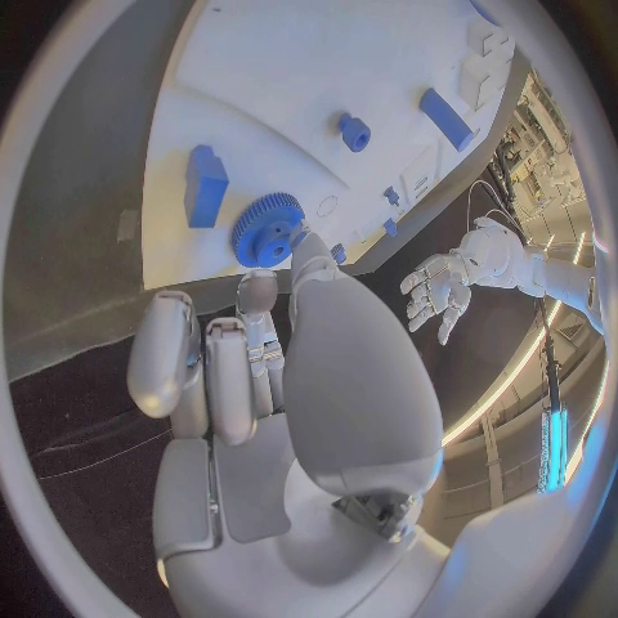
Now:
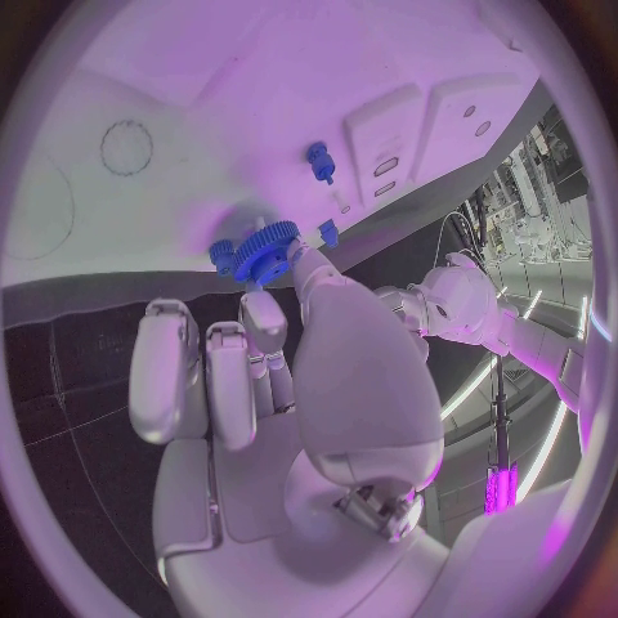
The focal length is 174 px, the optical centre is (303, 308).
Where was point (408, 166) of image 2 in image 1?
[433, 173]
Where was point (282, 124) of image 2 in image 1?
[378, 182]
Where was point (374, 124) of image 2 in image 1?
[414, 168]
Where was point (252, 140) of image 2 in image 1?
[366, 192]
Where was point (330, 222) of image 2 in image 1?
[390, 220]
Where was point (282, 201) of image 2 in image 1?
[370, 214]
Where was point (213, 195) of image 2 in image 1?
[344, 218]
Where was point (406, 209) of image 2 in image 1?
[437, 192]
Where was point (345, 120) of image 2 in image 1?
[401, 171]
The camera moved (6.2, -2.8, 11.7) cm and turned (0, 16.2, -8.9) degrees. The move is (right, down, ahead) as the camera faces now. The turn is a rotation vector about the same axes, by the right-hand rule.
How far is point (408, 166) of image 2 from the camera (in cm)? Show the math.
In image 1: (433, 173)
Lens distortion: too large to triangulate
Estimated depth ≈ 13.0 cm
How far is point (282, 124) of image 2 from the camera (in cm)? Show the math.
In image 1: (378, 182)
Lens distortion: too large to triangulate
Estimated depth ≈ 6.9 cm
